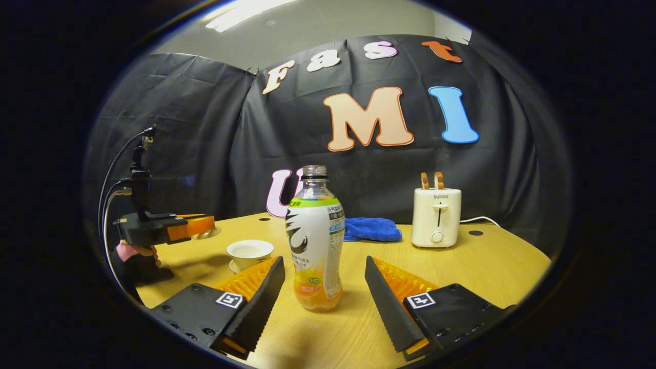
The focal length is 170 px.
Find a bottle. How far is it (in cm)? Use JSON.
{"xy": [315, 211], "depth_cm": 15.3}
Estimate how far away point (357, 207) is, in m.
0.765
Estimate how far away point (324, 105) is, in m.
0.803
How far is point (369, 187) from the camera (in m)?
0.726
